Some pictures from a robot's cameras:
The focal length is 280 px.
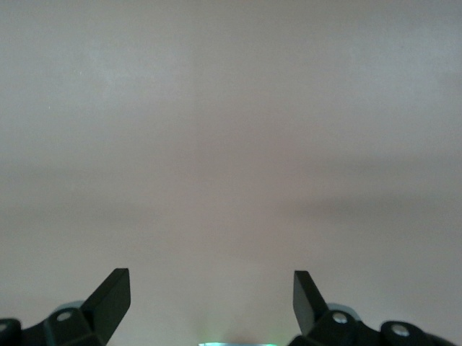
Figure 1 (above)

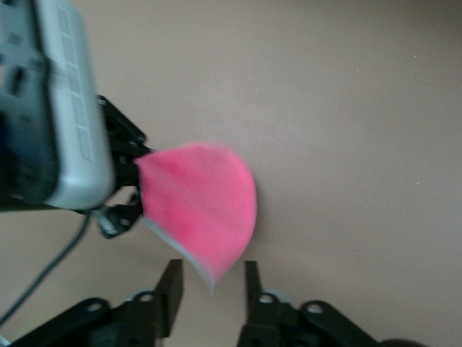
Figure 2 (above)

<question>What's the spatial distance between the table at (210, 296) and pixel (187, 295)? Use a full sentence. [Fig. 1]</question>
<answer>The direct distance between the table at (210, 296) and pixel (187, 295) works out to 5.5 centimeters.</answer>
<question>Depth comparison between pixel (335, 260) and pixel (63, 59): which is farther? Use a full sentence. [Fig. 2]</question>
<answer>Comparing how far pixel (335, 260) and pixel (63, 59) are from the camera, the farther is pixel (335, 260).</answer>
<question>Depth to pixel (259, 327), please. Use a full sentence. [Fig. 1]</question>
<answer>The depth of pixel (259, 327) is 67.1 centimeters.</answer>
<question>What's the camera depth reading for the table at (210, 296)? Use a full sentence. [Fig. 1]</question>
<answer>The estimated depth of the table at (210, 296) from the camera is 65.5 centimeters.</answer>
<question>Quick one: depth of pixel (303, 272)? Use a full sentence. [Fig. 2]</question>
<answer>Pixel (303, 272) sits 46.9 centimeters from the camera.</answer>
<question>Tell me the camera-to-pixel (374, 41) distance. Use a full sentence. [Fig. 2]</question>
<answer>From the lens, pixel (374, 41) is about 47.0 centimeters away.</answer>
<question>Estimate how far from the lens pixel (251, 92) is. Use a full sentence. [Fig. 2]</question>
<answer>The estimated depth of pixel (251, 92) from the camera is 50.3 centimeters.</answer>
